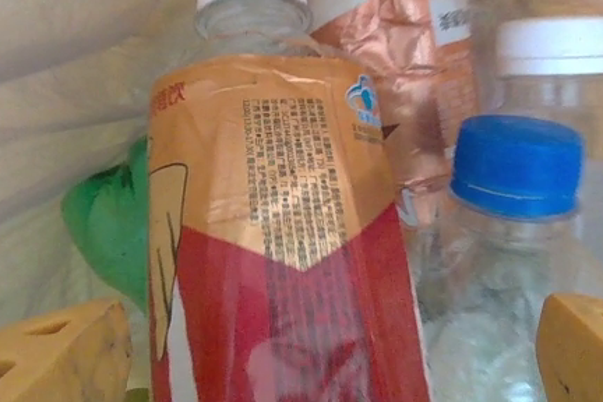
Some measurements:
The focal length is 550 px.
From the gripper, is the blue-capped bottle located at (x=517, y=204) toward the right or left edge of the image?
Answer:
Right.
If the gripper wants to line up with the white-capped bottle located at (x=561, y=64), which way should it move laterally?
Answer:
Right.
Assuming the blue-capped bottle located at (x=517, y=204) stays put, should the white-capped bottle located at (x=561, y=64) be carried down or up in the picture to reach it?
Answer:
Down.
